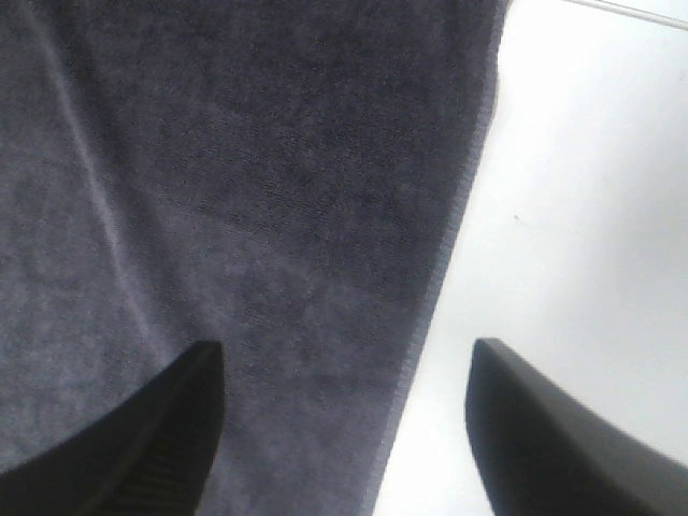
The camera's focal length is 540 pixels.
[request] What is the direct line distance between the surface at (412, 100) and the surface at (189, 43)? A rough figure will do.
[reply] approx. 0.10 meters
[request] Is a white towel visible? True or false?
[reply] false
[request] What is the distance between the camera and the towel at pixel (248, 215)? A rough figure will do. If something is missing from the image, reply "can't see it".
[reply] approx. 0.23 meters
